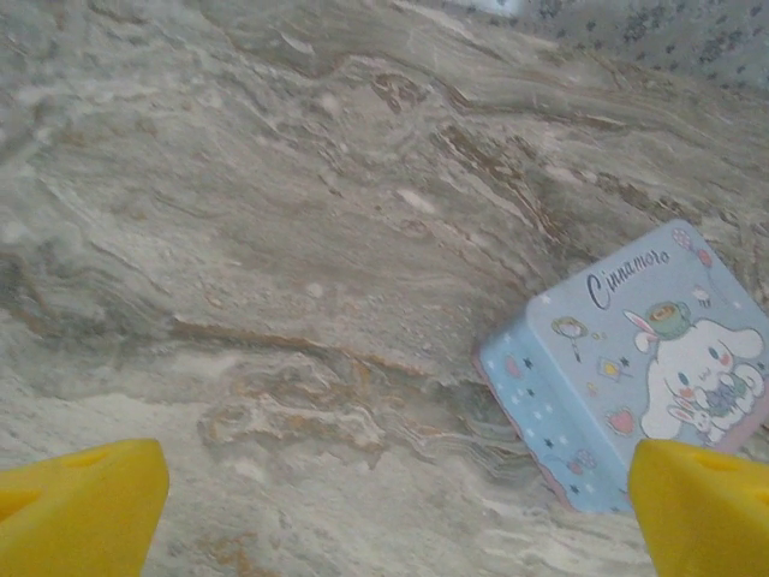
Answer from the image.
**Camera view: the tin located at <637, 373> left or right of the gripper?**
Right

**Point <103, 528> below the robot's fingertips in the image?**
Yes

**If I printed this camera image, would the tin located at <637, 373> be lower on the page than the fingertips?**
No

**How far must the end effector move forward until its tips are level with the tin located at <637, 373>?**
5.8 inches

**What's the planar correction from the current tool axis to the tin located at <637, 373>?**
Right by 5.4 inches, then down by 3.3 inches

